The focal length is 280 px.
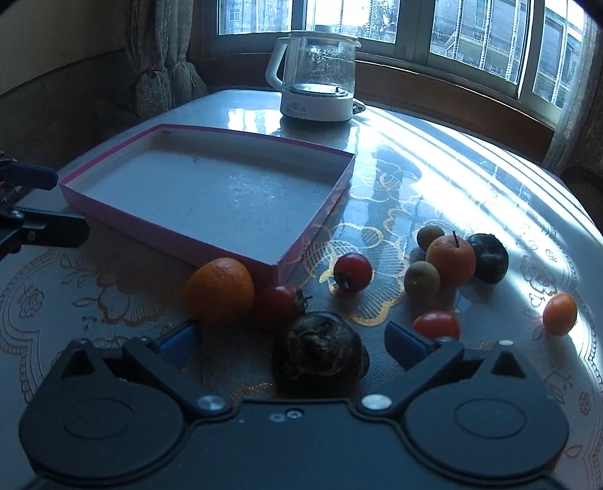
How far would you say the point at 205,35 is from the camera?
97.5 cm

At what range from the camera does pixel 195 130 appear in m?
0.350

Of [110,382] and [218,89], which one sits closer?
[110,382]

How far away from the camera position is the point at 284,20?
867mm

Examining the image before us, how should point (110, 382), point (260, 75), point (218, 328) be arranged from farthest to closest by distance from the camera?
point (260, 75) → point (218, 328) → point (110, 382)

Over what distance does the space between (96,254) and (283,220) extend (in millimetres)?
173

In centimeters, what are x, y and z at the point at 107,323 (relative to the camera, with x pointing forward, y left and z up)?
(15.7, 13.0, -4.6)

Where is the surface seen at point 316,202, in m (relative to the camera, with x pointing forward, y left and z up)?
(0.264, -0.019, 0.052)

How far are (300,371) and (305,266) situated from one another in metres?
0.095

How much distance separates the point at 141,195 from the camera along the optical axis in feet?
0.876

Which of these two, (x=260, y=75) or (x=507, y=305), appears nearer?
(x=507, y=305)

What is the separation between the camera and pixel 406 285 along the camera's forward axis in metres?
0.181

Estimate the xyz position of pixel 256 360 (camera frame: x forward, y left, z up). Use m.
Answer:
(0.151, 0.023, -0.058)

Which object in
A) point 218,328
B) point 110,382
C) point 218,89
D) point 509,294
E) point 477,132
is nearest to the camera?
point 110,382

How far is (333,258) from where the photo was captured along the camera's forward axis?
0.702 feet

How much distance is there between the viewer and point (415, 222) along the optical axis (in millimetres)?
254

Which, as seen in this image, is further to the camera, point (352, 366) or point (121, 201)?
point (121, 201)

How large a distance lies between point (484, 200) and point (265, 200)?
0.280 metres

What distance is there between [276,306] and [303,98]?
15.34 inches

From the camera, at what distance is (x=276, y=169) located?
1.012ft

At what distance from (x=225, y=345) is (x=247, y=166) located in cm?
22.2

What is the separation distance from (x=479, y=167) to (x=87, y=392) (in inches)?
20.79

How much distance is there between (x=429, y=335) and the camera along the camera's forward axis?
14.5 cm
